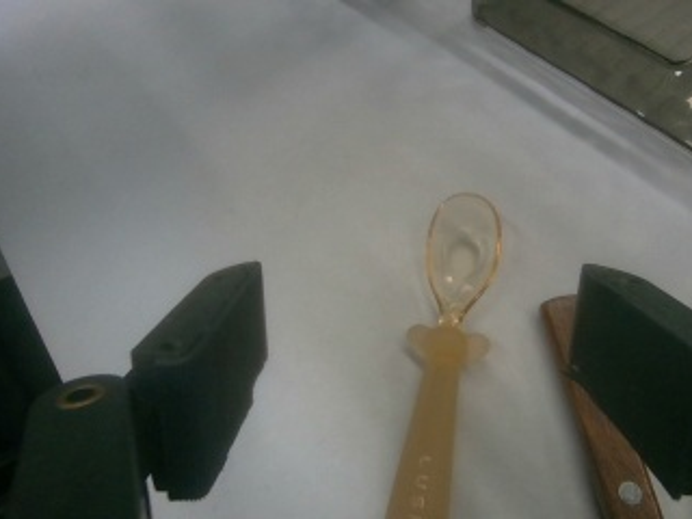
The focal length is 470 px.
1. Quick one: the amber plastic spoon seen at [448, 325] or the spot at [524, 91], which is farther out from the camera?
the spot at [524, 91]
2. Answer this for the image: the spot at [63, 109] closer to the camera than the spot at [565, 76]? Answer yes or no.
no
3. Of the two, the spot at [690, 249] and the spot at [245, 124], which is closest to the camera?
the spot at [690, 249]
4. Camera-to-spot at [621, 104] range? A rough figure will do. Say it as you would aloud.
twenty centimetres
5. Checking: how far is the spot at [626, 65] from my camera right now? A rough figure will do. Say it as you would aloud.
eighteen centimetres
